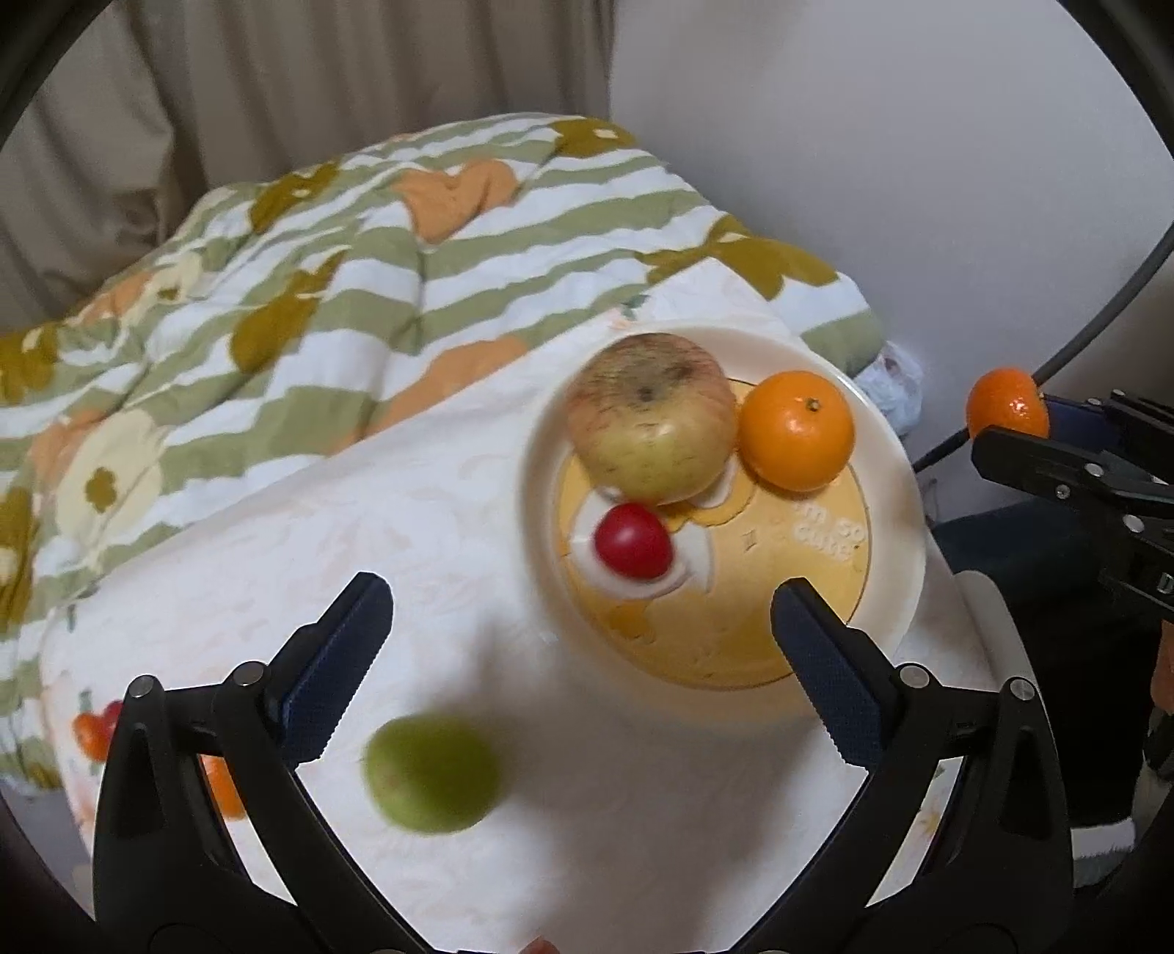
**Question:** Suppose someone mistakenly exchanged the positions of the apple and the blurred green fruit located at column 431, row 775. Would the blurred green fruit located at column 431, row 775 end up on the left or right of the apple from this camera's view?
**Answer:** right

**Question:** Picture a shutter sliding up over the image from the bottom. Which gets covered first: the mandarin located at column 797, row 430 or the blurred green fruit located at column 431, row 775?
**Answer:** the blurred green fruit

**Question:** Which direction, right or left as seen in the image, should the blurred green fruit located at column 431, row 775 be nudged to get it closer to the small red fruit located at column 633, row 541?
**Answer:** right

